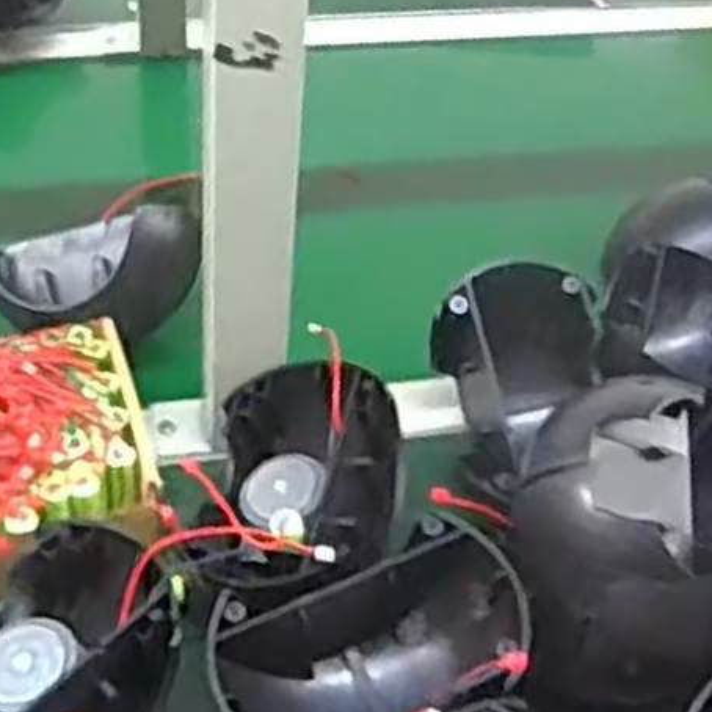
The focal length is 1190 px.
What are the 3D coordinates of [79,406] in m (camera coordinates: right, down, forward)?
(-0.139, 0.026, 0.599)

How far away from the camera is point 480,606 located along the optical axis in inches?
22.28

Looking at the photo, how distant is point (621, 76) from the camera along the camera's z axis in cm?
115.1

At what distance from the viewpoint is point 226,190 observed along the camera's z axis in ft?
1.824

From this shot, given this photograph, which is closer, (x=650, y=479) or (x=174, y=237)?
(x=650, y=479)

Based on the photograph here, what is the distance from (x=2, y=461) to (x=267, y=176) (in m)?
0.187

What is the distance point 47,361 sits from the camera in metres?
0.620

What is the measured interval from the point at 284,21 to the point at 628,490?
0.255m

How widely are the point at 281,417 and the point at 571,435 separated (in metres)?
0.153

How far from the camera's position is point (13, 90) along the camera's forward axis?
0.979 metres

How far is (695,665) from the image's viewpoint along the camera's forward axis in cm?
53.5

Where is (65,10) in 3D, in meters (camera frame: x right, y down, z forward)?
(-0.257, -0.305, 1.027)

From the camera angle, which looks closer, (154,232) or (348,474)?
(348,474)

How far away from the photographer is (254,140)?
53.4cm

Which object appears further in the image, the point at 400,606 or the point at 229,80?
the point at 400,606

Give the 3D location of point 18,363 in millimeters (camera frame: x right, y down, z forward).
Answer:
(-171, 4, 599)

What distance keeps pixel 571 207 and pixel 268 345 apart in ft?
1.136

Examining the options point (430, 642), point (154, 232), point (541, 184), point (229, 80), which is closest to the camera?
point (229, 80)

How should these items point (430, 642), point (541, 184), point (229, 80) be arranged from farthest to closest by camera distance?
1. point (541, 184)
2. point (430, 642)
3. point (229, 80)

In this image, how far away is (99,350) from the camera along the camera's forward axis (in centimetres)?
64.7

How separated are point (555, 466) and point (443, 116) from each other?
0.735m

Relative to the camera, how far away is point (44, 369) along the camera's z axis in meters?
0.610

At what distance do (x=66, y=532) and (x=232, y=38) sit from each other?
0.234m
